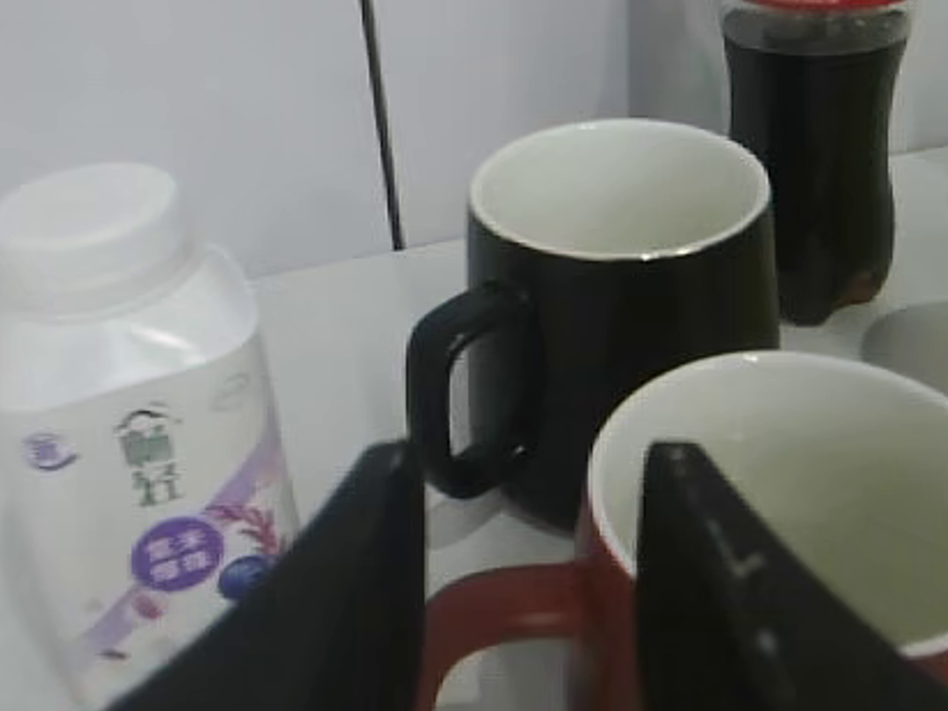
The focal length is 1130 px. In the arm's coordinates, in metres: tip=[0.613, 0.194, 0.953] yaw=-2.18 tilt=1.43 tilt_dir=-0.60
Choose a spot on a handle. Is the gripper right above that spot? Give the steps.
Handle: pixel (517, 603)
Spot straight below the gripper: below the image
Error right in the image: about -0.004 m
Error up in the image: about 0.056 m
Image right, in the arm's axes = (cos(yaw), sin(yaw)) = (cos(-2.18), sin(-2.18)) = (-0.572, -0.820)
Image up, in the arm's axes = (-sin(yaw), cos(yaw)) = (0.820, -0.572)
Move = error right * image right + error up * image up = -0.004 * (-0.572, -0.820) + 0.056 * (0.820, -0.572) = (0.048, -0.029) m
New position = tip + move = (0.613, 0.194) + (0.048, -0.029) = (0.661, 0.165) m
Length of the move = sqrt(0.048^2 + (-0.029)^2) = 0.056 m
Lined up (within 0.02 m)? 0.056 >= 0.02, so no
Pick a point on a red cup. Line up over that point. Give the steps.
Red cup: pixel (886, 488)
Spot straight below the gripper: below the image
Error right in the image: about 0.068 m
Error up in the image: about 0.079 m
Image right, in the arm's axes = (cos(yaw), sin(yaw)) = (cos(-2.18), sin(-2.18)) = (-0.572, -0.820)
Image up, in the arm's axes = (-sin(yaw), cos(yaw)) = (0.820, -0.572)
Move = error right * image right + error up * image up = 0.068 * (-0.572, -0.820) + 0.079 * (0.820, -0.572) = (0.026, -0.101) m
New position = tip + move = (0.613, 0.194) + (0.026, -0.101) = (0.639, 0.093) m
Length of the move = sqrt(0.026^2 + (-0.101)^2) = 0.104 m
Lined up before moving (within 0.02 m)? 0.104 >= 0.02, so no
